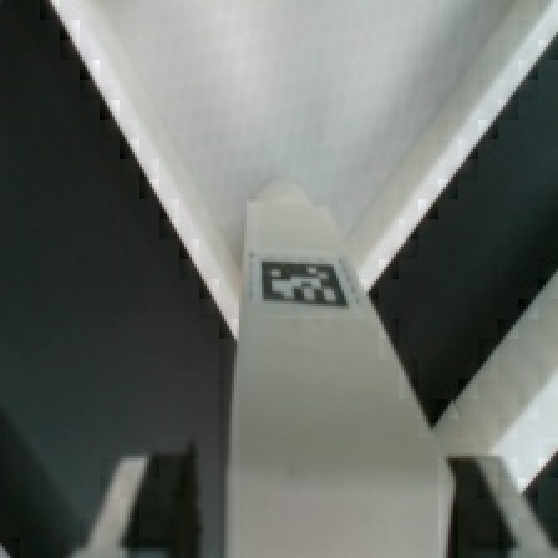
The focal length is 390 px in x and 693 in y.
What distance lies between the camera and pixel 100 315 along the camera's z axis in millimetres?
182

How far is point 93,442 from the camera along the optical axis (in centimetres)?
19.3

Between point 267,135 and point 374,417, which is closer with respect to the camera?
point 374,417

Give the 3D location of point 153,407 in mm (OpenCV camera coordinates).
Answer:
(-63, 36, 192)

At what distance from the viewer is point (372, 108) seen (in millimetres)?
173

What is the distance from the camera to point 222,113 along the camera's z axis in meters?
0.169

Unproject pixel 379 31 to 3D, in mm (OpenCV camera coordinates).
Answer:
(41, -58, 168)

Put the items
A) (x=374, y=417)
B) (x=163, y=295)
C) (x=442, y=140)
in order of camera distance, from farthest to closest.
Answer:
1. (x=163, y=295)
2. (x=442, y=140)
3. (x=374, y=417)

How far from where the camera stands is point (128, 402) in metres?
0.191

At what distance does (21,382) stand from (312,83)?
0.511 ft

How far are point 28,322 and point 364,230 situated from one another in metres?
0.155

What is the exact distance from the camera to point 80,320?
182mm

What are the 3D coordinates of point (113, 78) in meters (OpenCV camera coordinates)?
(-0.060, -0.039, 0.139)

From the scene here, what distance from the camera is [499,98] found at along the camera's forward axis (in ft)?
0.486

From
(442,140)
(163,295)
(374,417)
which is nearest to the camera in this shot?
(374,417)

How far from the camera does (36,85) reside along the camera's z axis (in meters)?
0.164

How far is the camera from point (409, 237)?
0.608ft

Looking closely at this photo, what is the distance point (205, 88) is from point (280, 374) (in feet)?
0.382

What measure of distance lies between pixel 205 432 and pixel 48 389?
0.243ft

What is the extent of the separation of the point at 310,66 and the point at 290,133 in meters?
0.018

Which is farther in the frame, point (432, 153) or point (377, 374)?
point (432, 153)

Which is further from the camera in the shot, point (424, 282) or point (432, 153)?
point (424, 282)

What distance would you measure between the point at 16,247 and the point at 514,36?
0.217 meters
